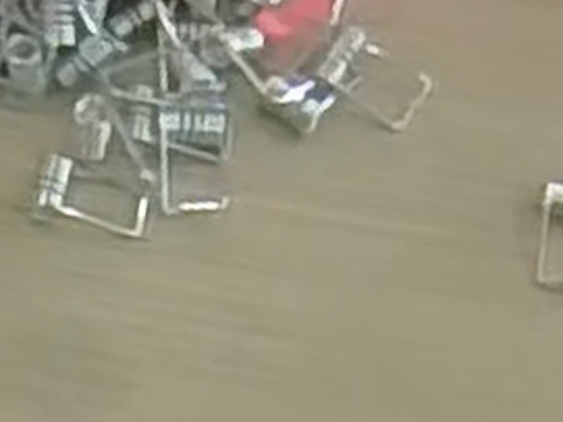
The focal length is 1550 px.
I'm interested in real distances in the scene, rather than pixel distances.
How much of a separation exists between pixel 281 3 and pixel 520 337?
0.09 m

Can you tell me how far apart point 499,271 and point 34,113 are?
0.323ft

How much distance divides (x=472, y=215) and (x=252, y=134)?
0.154ft

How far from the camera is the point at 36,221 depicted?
0.994 ft

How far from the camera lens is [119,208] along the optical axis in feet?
1.00

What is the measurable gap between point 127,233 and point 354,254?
1.76 inches

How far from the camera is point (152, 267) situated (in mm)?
302

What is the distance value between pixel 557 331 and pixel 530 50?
67 mm

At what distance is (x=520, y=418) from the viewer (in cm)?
29.3

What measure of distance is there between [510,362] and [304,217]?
0.159 ft

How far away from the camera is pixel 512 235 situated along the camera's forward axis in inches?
12.38

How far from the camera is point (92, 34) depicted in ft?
1.04

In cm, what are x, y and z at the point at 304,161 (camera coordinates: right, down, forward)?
(0.5, -1.0, 31.9)

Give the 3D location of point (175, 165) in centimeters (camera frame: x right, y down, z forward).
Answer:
(-2.1, -0.9, 31.2)

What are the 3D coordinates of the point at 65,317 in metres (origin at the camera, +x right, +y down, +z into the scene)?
(-0.041, 0.020, 0.293)

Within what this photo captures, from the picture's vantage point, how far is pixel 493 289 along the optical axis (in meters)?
0.31

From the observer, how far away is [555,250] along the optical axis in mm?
312

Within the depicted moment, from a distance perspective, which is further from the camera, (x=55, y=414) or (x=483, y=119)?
(x=483, y=119)

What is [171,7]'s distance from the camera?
1.078 ft
